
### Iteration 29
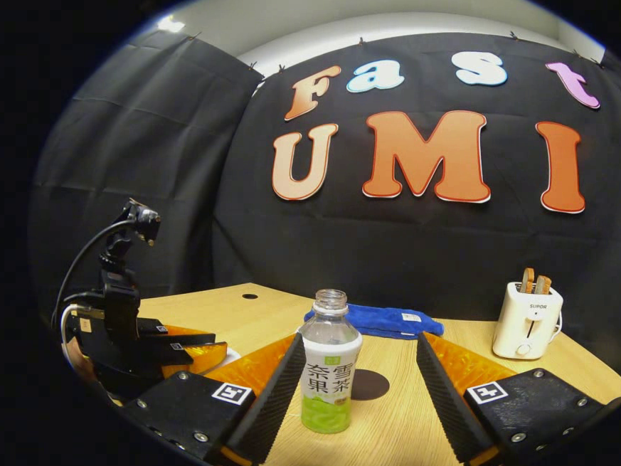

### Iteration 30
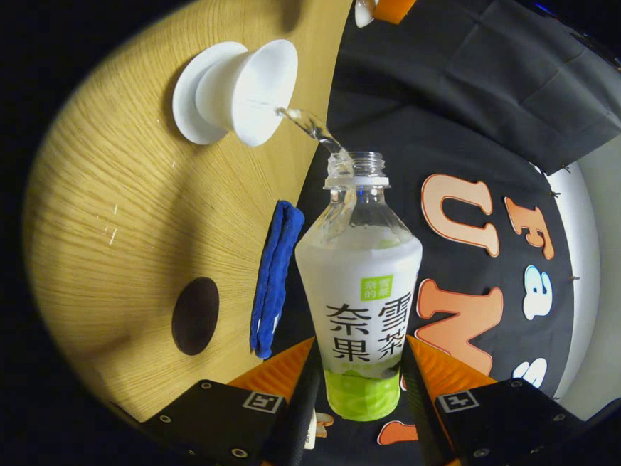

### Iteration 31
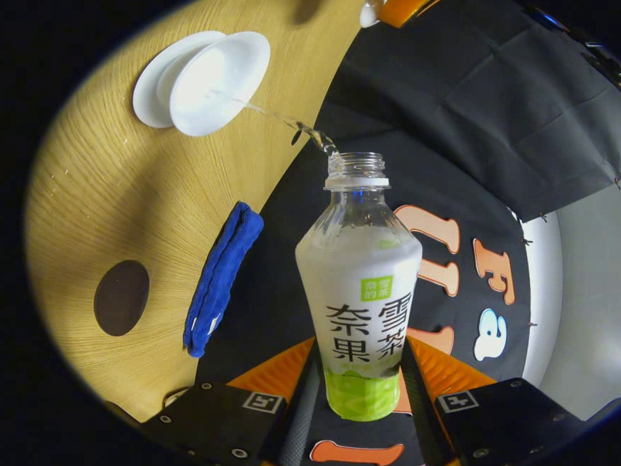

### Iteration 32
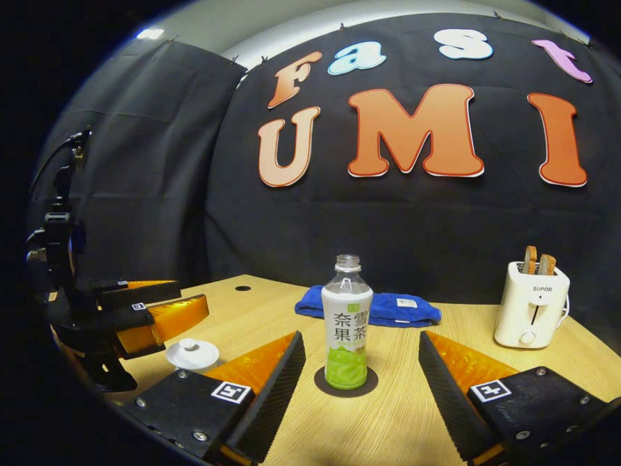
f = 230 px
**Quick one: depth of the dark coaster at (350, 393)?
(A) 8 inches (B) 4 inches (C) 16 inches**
(A)

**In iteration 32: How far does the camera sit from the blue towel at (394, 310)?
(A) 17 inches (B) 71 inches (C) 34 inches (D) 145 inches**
(A)

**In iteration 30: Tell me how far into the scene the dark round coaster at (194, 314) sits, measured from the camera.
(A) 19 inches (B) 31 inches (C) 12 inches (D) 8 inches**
(D)

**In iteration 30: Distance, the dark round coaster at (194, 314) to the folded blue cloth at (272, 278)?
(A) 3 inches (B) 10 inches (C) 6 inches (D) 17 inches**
(B)

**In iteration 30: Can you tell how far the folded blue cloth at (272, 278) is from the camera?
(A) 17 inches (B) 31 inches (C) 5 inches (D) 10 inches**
(A)

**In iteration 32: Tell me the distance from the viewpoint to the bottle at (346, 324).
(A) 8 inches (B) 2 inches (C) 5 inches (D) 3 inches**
(A)

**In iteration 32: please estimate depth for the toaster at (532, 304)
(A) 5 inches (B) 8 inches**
(B)

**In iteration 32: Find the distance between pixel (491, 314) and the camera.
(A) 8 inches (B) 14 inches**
(B)

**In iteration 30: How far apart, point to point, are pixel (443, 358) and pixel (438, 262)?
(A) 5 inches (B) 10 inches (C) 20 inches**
(C)

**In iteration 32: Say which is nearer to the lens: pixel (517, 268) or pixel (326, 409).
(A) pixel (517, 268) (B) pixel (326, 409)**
(B)

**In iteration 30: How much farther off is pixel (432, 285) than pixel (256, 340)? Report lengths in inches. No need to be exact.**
4 inches

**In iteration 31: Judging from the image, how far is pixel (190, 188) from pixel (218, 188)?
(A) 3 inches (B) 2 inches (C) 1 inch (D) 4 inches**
(A)

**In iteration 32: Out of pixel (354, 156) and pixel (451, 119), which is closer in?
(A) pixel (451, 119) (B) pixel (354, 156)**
(A)

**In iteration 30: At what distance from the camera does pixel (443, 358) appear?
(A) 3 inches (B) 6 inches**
(A)

